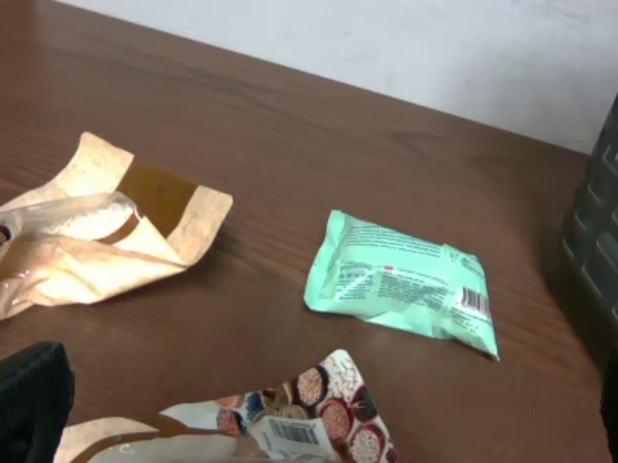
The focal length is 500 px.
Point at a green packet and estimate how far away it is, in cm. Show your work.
Pixel: (404, 284)
Endpoints: (314, 257), (487, 303)
Span in the image = √((487 - 314)² + (303 - 257)²) = 179 px
Actual span ≈ 11.0 cm
Distance from the camera = focal length · actual span / span in the image = 500 · 11.0 / 179 = 30.7 cm
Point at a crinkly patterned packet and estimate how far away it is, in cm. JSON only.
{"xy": [292, 422], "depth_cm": 24.5}
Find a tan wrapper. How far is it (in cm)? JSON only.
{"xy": [43, 264], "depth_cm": 27.1}
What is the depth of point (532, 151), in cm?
56.8
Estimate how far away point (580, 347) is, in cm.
33.4
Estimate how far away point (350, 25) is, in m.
0.59
